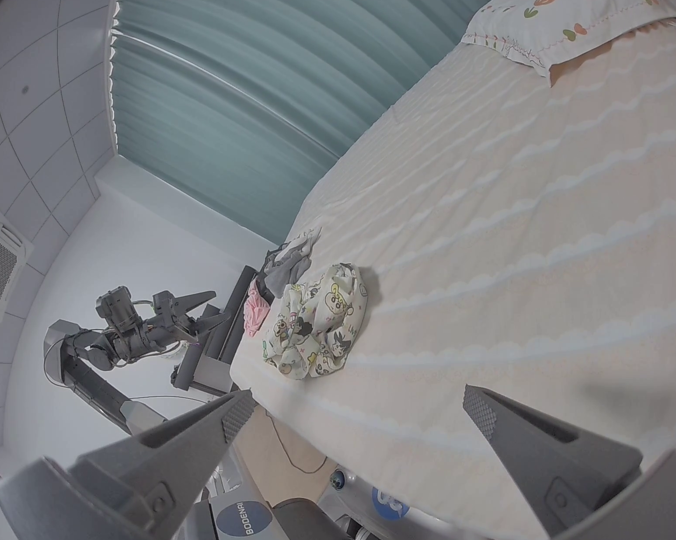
the spot at pixel (476, 356) distance from viewpoint: 17 centimetres
less depth (the spot at pixel (318, 140) vs the spot at pixel (488, 396)): the spot at pixel (488, 396)
depth reading for the spot at pixel (179, 288): 233 centimetres
the spot at pixel (224, 238) camera depth: 269 centimetres
the spot at pixel (230, 107) to the spot at pixel (262, 280) straight line: 152 centimetres
the spot at pixel (230, 107) depth value: 150 centimetres
